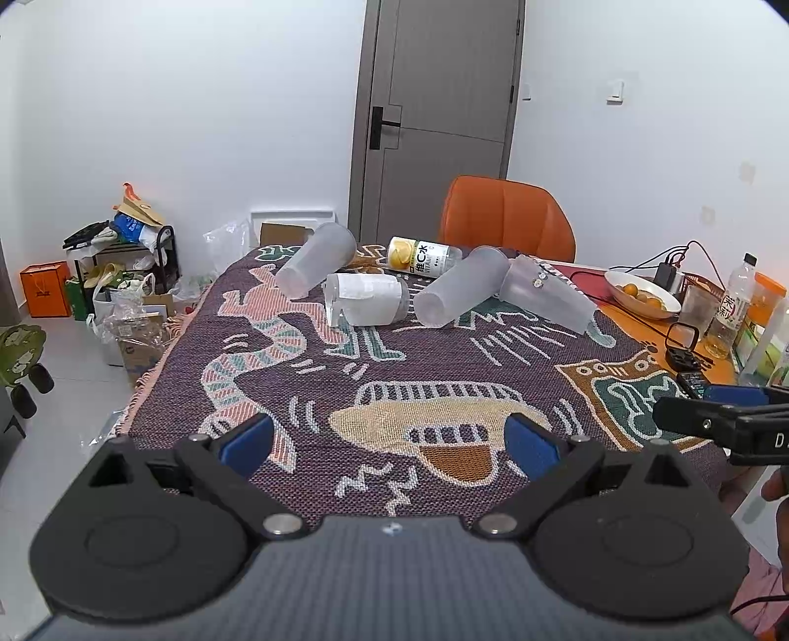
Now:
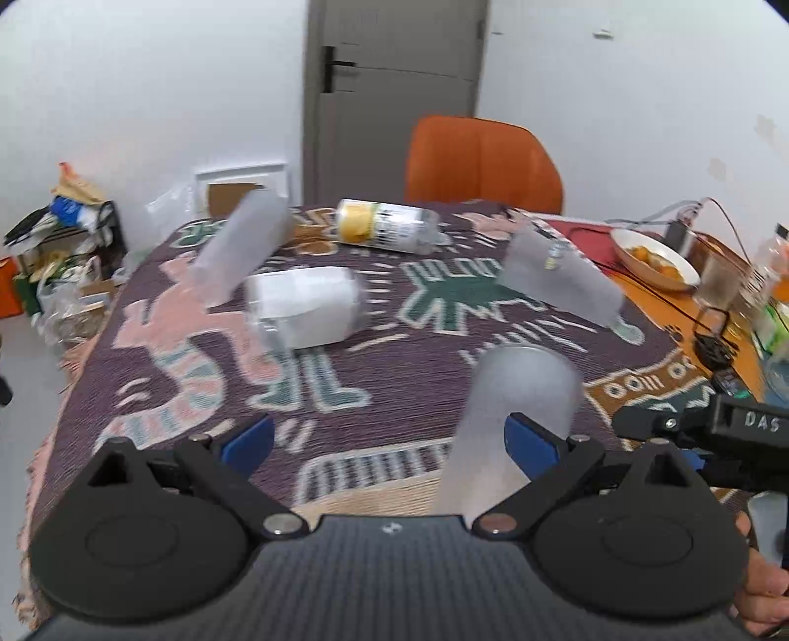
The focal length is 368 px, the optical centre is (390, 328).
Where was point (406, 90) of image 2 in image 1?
[444, 151]
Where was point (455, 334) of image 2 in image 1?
[466, 328]
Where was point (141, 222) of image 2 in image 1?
[197, 249]
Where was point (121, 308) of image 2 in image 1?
[218, 295]
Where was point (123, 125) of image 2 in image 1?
[187, 158]
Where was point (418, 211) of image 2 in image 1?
[446, 247]
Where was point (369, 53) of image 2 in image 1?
[412, 115]
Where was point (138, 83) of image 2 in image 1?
[204, 121]
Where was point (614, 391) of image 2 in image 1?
[583, 371]
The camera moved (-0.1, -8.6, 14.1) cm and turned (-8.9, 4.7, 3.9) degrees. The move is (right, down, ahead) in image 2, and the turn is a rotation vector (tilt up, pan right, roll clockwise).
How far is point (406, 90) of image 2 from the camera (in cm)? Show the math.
Match in image 1: (444, 151)
Lens distortion: too large to triangulate
Depth: about 143.0 cm
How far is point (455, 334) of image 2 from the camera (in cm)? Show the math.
Match in image 1: (466, 328)
Lens distortion: small
Without the rotation = (466, 328) rotated by (8.9, -4.7, -3.9) degrees = (434, 267)
Shift in y = 267 - 334 = -67 px
Pixels from centre = 267 - 328 = -61 px
Depth = (focal length * move down - pixels from centre * move ahead) / shift = (368 * (-8.6) - (-61) * 14.1) / (-67) = (-3164.8 - (-860.1)) / (-67) = -2304.7 / (-67) = 34.4 cm
